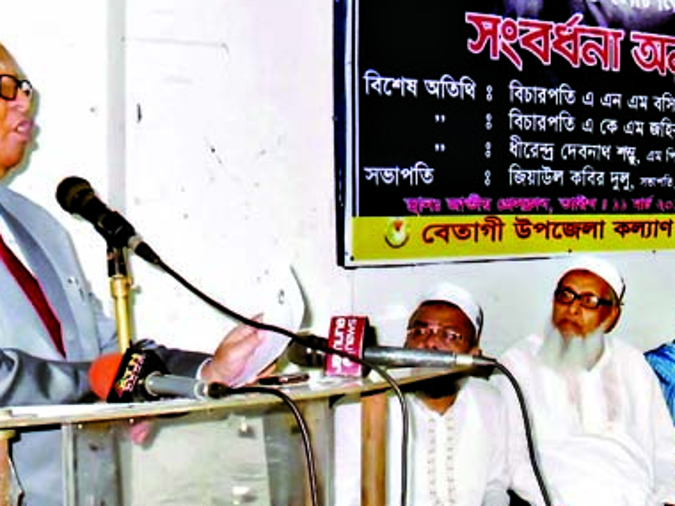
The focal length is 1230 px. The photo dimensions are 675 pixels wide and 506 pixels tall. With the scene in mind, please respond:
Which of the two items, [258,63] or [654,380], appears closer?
[258,63]

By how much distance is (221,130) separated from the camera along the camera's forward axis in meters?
3.35

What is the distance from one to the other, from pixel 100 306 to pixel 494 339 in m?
1.52

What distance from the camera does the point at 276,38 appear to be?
347cm

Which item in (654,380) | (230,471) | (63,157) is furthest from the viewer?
(654,380)

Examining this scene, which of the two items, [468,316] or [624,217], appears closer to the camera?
[468,316]

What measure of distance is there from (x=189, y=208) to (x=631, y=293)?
181cm

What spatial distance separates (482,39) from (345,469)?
1450 mm

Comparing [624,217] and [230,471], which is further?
[624,217]

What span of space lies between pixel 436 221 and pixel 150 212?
98cm

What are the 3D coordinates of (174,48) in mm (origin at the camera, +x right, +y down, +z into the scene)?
(-420, -530, 3238)

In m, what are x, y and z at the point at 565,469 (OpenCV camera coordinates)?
(0.72, 0.68, 3.83)

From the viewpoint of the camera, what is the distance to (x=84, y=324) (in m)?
2.70

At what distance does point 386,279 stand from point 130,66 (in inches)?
40.6

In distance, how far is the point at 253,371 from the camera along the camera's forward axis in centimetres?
206

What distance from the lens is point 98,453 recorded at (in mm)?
1732

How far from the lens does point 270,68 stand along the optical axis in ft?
11.3

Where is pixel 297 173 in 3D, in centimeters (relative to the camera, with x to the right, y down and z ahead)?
(-11, -23, 353)

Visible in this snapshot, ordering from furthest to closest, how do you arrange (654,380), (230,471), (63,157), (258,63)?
(654,380)
(258,63)
(63,157)
(230,471)

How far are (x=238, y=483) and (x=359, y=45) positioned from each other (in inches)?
78.3

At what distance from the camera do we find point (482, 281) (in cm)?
395

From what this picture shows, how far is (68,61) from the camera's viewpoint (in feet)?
9.54

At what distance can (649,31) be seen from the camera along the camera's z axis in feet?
14.3
